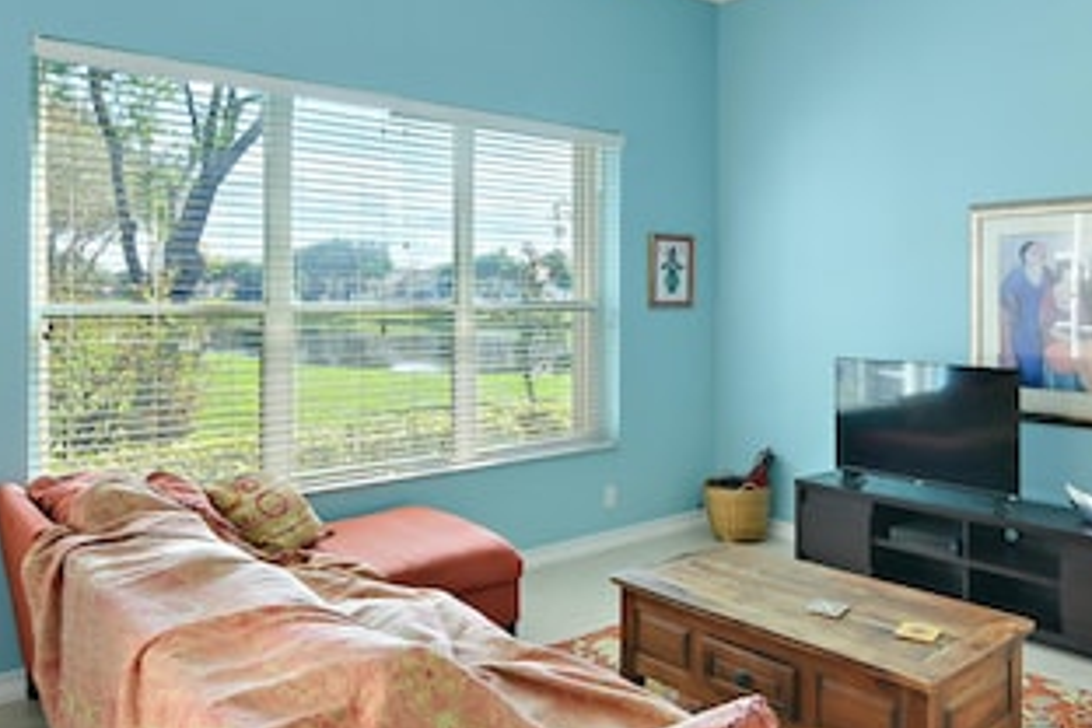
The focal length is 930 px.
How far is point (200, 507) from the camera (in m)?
2.932
